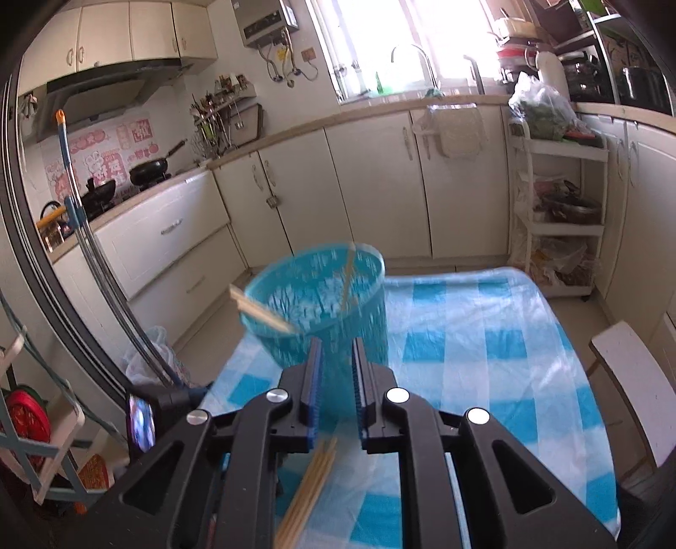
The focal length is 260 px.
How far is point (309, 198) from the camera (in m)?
1.194
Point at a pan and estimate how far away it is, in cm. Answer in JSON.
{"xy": [151, 170], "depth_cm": 109.7}
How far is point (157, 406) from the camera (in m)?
0.137
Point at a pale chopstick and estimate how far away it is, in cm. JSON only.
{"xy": [247, 305], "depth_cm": 21.6}
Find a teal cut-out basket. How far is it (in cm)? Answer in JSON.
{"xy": [301, 286], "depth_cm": 28.4}
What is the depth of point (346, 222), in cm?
121.2
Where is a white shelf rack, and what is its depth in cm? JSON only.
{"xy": [519, 132], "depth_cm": 57.7}
